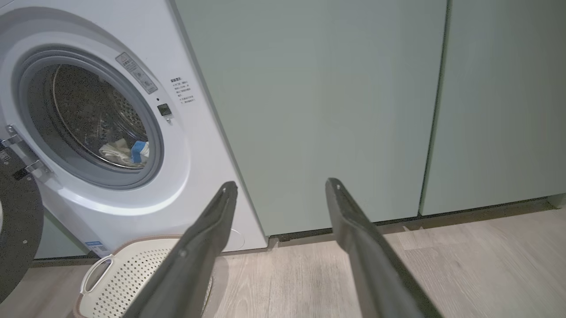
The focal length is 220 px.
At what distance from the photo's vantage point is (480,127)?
1.389ft

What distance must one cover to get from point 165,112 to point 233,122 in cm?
14.2

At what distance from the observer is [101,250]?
680 millimetres

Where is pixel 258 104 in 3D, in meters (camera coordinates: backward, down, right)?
(-0.406, -0.103, -0.043)

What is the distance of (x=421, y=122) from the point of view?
0.423m

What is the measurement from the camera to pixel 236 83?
0.385 meters

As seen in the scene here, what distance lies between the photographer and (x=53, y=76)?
43.7 cm

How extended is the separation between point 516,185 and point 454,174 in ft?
0.593

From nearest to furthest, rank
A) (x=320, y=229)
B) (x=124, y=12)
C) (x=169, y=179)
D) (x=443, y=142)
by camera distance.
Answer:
1. (x=124, y=12)
2. (x=443, y=142)
3. (x=169, y=179)
4. (x=320, y=229)

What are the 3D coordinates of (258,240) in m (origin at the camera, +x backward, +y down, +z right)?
(-0.626, 0.237, -0.065)

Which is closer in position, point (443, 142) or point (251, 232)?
point (443, 142)

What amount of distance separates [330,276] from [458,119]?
0.472 m

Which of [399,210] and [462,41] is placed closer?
[462,41]

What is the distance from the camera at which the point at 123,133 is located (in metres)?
0.589

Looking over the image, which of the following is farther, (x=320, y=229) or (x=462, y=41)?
(x=320, y=229)

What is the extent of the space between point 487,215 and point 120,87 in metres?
0.994

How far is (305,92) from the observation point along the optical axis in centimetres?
39.4

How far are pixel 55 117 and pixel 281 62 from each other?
580 millimetres

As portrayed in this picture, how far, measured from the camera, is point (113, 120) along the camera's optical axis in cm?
57.1

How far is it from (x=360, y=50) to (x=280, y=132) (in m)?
0.202

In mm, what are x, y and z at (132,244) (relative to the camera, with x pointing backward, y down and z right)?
(-615, 248, -430)

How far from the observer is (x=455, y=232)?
59.2 centimetres

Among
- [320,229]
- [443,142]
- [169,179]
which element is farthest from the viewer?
[320,229]
